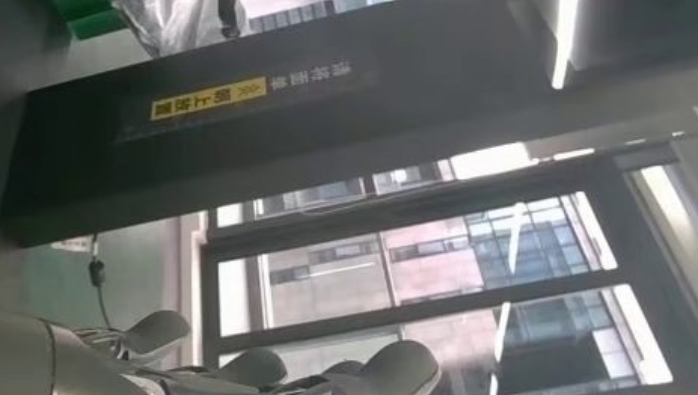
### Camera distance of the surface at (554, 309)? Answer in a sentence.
The camera sees the surface at (554, 309) at a depth of 126.4in.

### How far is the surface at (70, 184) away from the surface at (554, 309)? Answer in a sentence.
The surface at (554, 309) lies at a distance from the surface at (70, 184) of about 119.6in.

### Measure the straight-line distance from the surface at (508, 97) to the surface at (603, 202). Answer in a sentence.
The surface at (603, 202) lies at a distance from the surface at (508, 97) of about 121.3in.

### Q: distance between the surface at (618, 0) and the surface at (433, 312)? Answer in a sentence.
Measured point to point, the surface at (618, 0) and the surface at (433, 312) are 114.1in apart.

